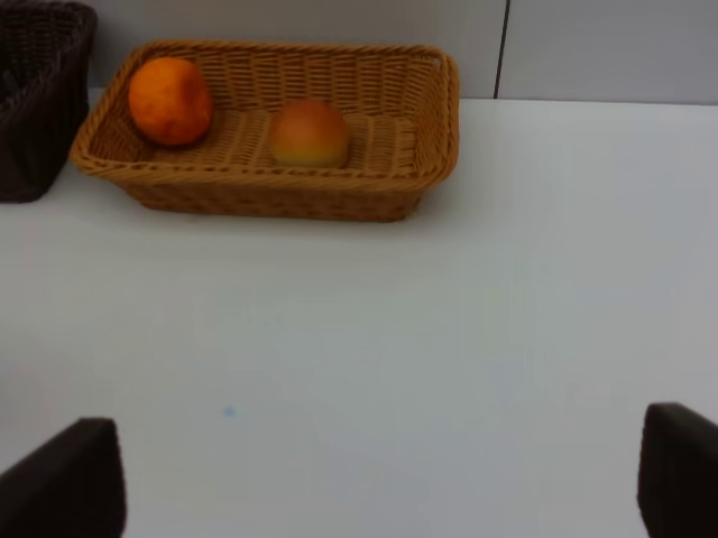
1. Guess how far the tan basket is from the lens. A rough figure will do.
Looks like 59 centimetres.
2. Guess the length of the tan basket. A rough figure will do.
29 centimetres end to end.
